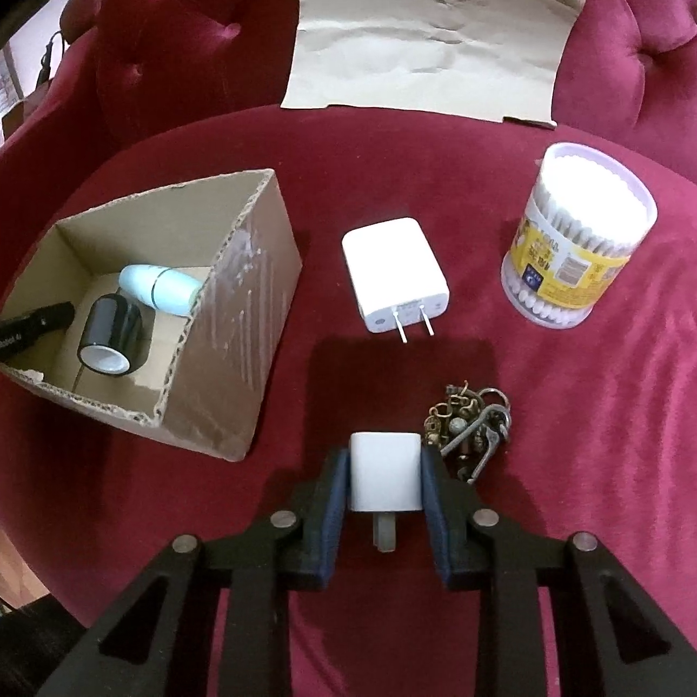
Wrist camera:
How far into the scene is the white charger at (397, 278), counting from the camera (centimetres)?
14.8 centimetres

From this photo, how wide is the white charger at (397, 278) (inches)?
1.6 inches

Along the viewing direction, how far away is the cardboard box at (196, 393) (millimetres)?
93 millimetres

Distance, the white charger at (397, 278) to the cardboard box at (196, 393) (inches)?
3.9 inches

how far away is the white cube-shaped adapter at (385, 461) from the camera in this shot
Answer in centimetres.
11.2 centimetres

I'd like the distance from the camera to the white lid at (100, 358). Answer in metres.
0.135 metres

